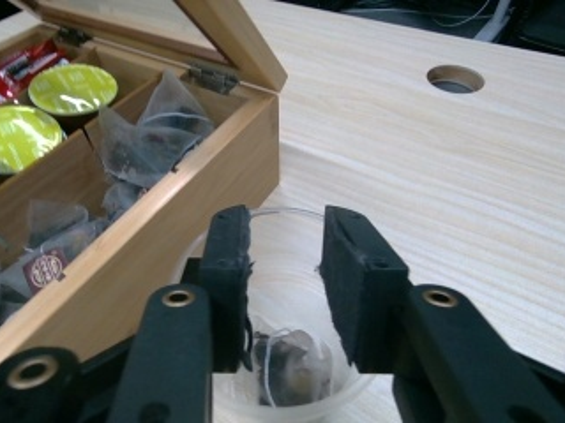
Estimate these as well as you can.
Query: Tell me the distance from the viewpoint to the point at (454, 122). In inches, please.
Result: 12.9 inches
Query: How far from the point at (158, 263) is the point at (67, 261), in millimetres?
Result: 42 millimetres
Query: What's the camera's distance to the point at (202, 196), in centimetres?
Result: 19.6 centimetres
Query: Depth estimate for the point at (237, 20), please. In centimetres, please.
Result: 16.4 centimetres
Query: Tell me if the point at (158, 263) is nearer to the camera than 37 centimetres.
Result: Yes
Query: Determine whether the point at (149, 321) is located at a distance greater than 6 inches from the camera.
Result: No
